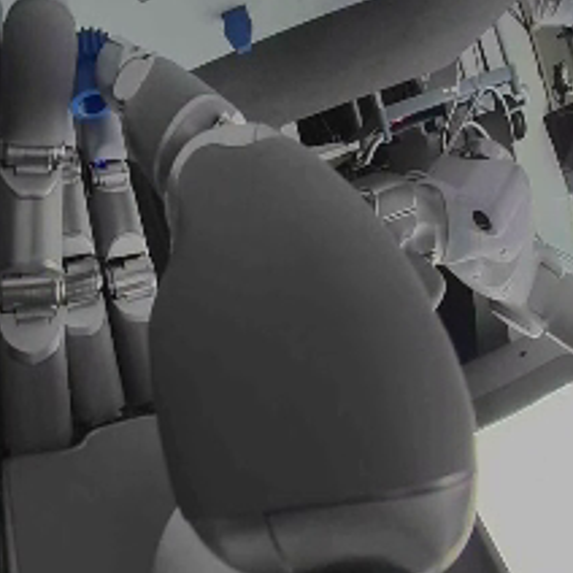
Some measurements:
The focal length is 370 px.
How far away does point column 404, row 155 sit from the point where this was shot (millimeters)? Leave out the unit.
1531
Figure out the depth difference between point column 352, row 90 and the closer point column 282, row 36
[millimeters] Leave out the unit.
275
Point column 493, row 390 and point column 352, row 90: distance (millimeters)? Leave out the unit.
2625
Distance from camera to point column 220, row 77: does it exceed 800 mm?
no
